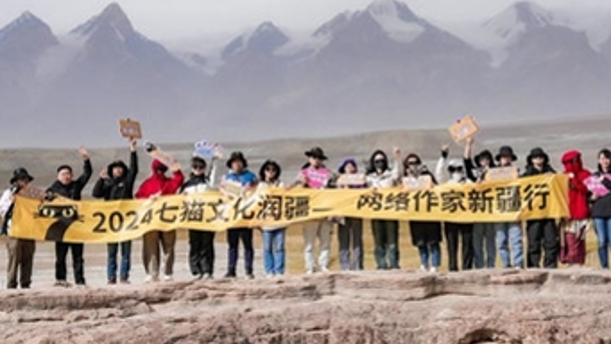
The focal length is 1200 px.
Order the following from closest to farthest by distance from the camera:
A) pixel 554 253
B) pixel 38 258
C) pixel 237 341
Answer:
pixel 237 341 → pixel 554 253 → pixel 38 258

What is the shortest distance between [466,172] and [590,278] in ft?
12.2

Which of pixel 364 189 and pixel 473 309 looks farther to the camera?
pixel 364 189

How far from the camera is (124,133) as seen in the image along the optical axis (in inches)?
681

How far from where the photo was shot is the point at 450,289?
13.5 m

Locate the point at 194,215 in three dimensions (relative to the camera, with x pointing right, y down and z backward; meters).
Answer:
(-1.50, 0.59, -16.33)

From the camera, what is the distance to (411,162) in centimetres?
1708

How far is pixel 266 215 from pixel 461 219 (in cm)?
269

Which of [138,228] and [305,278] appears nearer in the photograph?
[305,278]

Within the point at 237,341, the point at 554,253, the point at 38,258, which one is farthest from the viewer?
the point at 38,258

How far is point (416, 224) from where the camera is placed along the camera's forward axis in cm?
1695

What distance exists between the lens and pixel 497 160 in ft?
56.3

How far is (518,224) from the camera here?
16556 millimetres

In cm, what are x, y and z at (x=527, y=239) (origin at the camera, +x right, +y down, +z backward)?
(308, 93, -1649)

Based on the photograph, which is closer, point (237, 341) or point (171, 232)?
point (237, 341)

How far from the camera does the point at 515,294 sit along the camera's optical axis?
43.6 ft

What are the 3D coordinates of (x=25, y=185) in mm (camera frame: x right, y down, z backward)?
(-3807, 182, -16610)

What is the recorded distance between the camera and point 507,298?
13.0 meters

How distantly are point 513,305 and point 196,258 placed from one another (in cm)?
543

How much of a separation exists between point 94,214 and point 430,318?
5.89m

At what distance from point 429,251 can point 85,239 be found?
4801 millimetres

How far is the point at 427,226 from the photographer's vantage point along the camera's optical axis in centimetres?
1680

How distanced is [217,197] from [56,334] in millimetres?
4314
